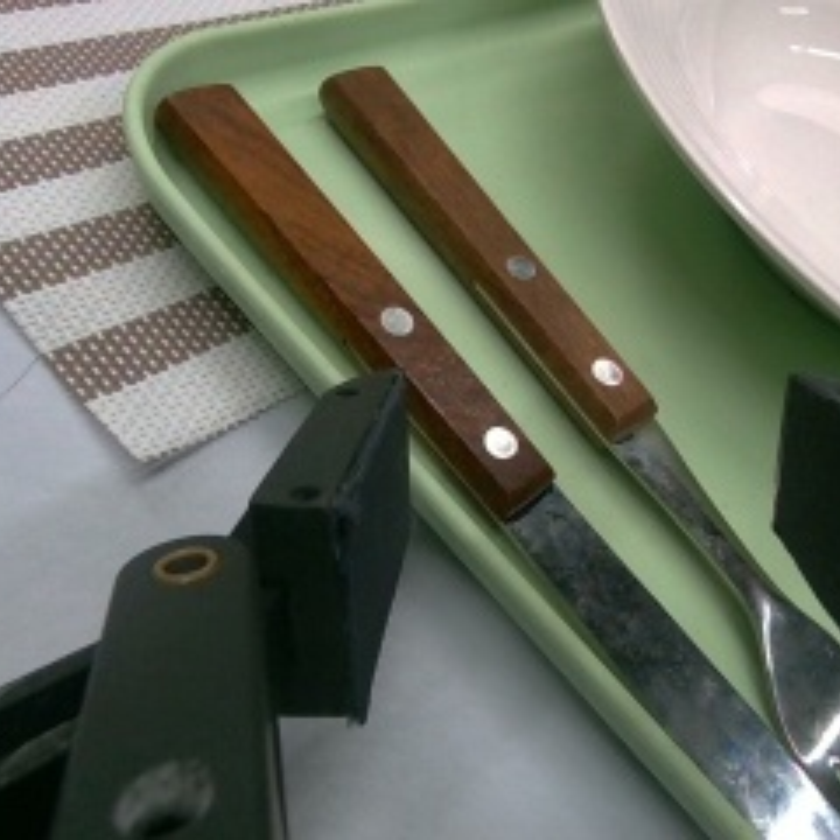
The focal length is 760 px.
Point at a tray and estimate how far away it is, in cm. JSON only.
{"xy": [505, 64], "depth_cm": 20.5}
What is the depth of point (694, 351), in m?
0.17
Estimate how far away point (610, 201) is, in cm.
19.0
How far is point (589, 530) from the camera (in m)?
0.13
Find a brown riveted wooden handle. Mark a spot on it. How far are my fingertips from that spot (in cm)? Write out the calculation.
Where the fingertips would meet: at (585, 433), depth ~ 11.2 cm
Brown riveted wooden handle: at (232, 152), depth ~ 13.6 cm
Forward = object depth - fingertip depth = 13.6 - 11.2 = 2.4 cm
Right of the fingertips ~ -6.1 cm
Down from the fingertips ~ -5.0 cm
Distance = sqrt(forward**2 + right**2 + down**2) = sqrt(2.4**2 + (-6.1)**2 + (-5.0)**2) = 8.2 cm
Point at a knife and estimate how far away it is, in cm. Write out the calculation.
Position in the image: (299, 232)
Edge pixels: (473, 496), (532, 446)
Size in pixels = sqrt((532 - 473)**2 + (496 - 446)**2) = 77 px
Actual size ~ 1.3 cm
Distance from the camera = focal length * actual size / size in pixels = 760 * 1.3 / 77 = 12.8 cm
